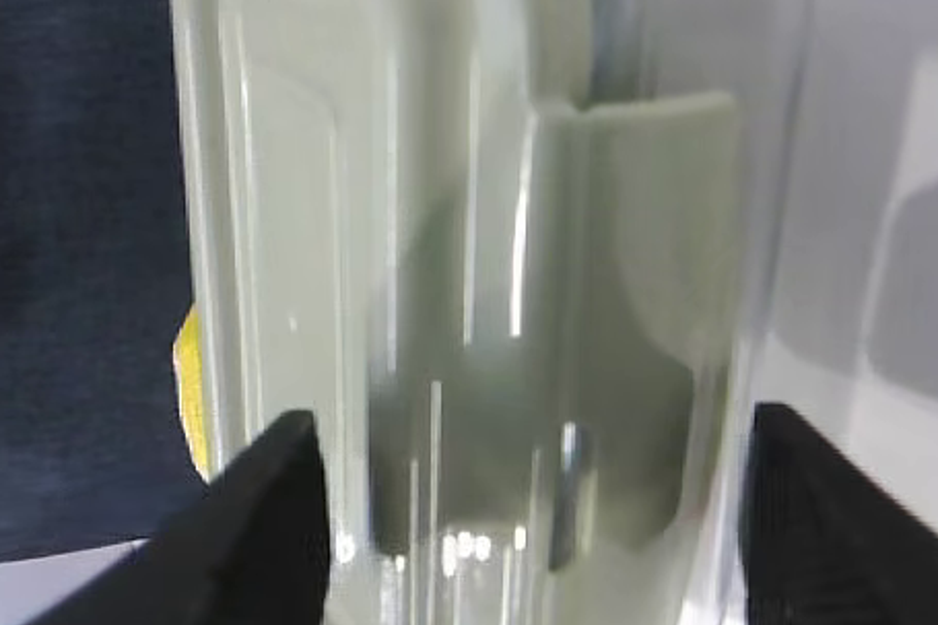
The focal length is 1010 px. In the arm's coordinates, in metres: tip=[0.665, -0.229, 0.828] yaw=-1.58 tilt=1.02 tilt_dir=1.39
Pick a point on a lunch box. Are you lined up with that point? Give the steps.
Lunch box: at (473, 324)
Going straight down, the gripper lands at: (526, 475)
Offset right in the image ≈ 0.008 m (measured parallel to the ground, though from here the point appears left of the landing spot)
Offset up in the image ≈ 0.023 m
Image right, in the arm's axes = (cos(yaw), sin(yaw)) = (cos(-1.58), sin(-1.58)) = (-0.009, -1.000)
Image up, in the arm's axes = (-sin(yaw), cos(yaw)) = (1.000, -0.009)
Move = offset right × image right + offset up × image up = 0.008 × (-0.009, -1.000) + 0.023 × (1.000, -0.009) = (0.023, -0.008) m
New position = tip + move = (0.665, -0.229) + (0.023, -0.008) = (0.688, -0.237) m
Distance to move = √(0.023² + (-0.008)²) = 0.024 m
Lined up (within 0.02 m)? 0.024 ≥ 0.02, so no
